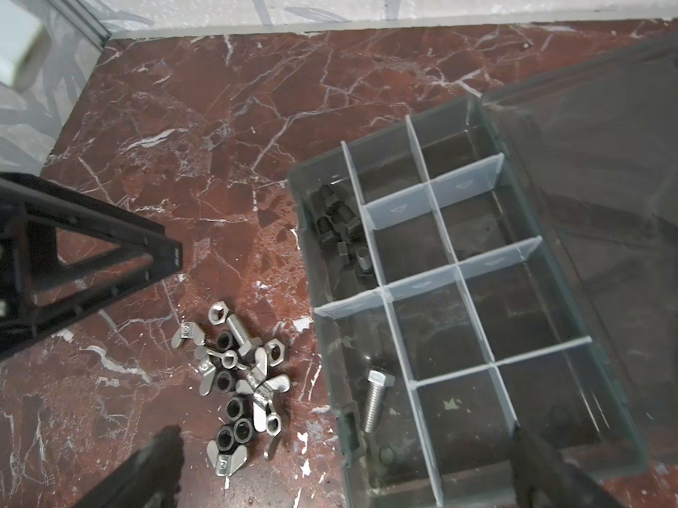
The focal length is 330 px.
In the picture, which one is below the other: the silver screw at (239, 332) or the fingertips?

In the picture, the fingertips are below the silver screw at (239, 332).

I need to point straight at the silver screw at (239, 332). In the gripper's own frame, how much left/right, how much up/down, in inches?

You'd move 4.1 in left and 5.3 in down.

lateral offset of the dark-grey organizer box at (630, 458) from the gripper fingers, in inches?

Around 7.3 in right.

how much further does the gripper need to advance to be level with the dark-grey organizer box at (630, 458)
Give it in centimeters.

6.9 cm forward.

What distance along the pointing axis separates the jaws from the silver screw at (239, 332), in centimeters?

Roughly 21.3 cm ahead of the tips.

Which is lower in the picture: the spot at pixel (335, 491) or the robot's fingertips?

The spot at pixel (335, 491) is lower in the picture.

